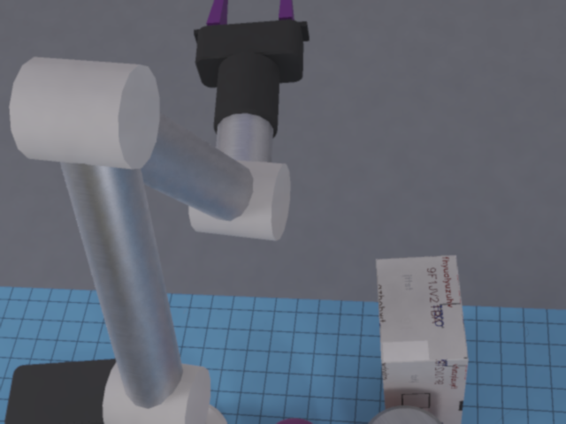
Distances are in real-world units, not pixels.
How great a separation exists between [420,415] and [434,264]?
12.6cm

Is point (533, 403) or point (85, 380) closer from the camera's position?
point (533, 403)

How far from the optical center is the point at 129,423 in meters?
0.689

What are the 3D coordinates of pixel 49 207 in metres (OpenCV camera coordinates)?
(-0.546, -0.011, 2.010)

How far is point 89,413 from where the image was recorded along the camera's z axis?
851 millimetres

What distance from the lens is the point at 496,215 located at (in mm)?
1841

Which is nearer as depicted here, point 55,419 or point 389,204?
point 55,419

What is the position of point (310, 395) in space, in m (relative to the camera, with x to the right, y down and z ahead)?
(0.027, 0.179, 0.841)

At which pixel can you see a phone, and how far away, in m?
[58,392], 0.868 m

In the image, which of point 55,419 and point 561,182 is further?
point 561,182

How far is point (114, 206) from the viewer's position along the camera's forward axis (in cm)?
55.2

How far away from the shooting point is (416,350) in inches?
27.09

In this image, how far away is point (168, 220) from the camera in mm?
1945

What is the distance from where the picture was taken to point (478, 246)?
1805mm

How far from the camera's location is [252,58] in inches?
30.05

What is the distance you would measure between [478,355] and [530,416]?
7.6 cm

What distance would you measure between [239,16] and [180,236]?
701 mm

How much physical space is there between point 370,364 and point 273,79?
29.7cm
